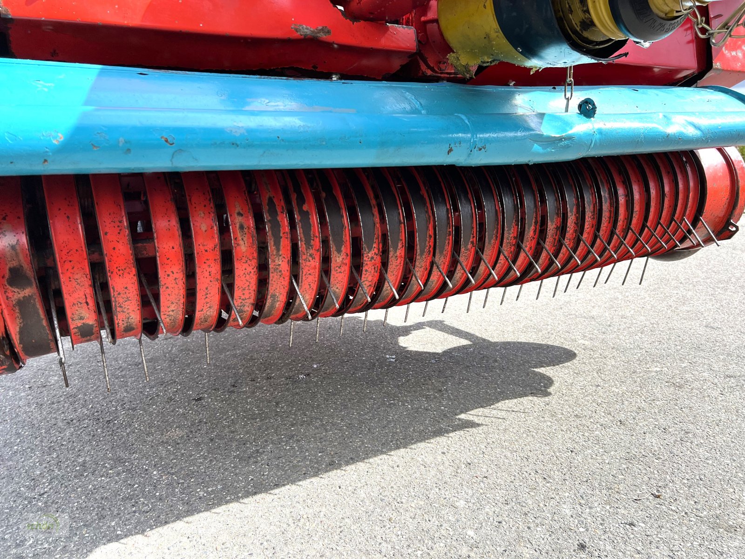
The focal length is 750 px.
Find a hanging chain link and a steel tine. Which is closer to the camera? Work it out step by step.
Hanging chain link: pixel (569, 86), depth ≈ 111.8 cm
Steel tine: pixel (57, 331), depth ≈ 96.0 cm
Comparison: 96.0 < 111.8
Closer: steel tine
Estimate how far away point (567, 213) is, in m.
1.298
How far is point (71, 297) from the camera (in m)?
0.950
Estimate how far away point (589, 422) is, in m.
1.411
